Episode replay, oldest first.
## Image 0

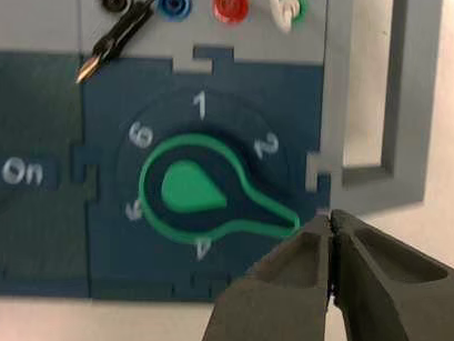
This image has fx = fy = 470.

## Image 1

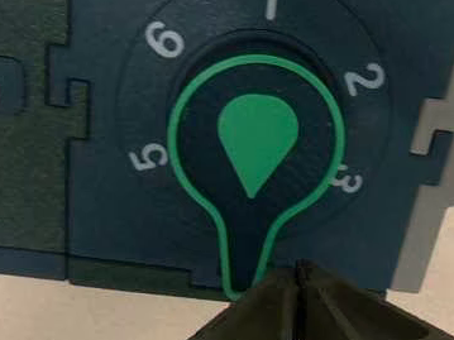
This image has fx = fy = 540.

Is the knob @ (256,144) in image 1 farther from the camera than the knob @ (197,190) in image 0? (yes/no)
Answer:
no
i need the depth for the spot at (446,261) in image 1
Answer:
~10.2 in
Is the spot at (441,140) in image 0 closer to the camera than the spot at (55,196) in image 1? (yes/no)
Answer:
no
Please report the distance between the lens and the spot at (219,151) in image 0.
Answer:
~7.2 in
